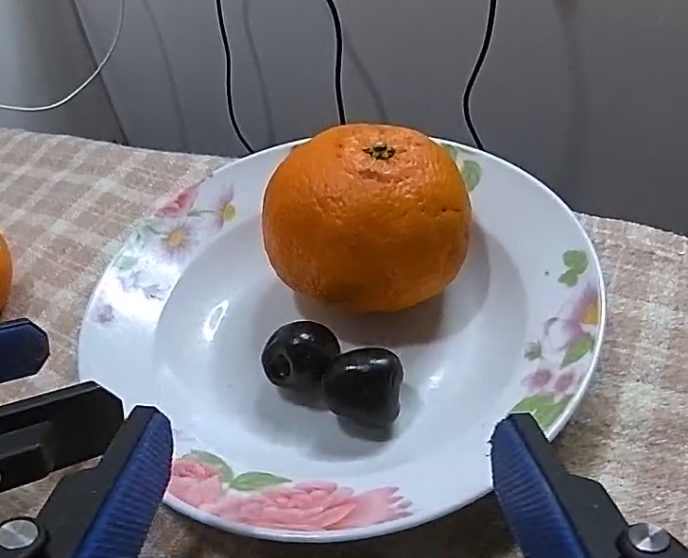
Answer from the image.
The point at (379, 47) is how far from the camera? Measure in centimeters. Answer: 42.4 cm.
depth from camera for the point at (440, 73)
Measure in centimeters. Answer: 41.6 cm.
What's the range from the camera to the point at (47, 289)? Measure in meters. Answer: 0.260 m.
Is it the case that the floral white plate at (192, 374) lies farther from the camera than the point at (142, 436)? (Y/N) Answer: Y.
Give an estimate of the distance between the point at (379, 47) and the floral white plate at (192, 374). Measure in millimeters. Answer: 319 mm.
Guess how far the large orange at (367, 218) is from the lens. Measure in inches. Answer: 7.0 in.
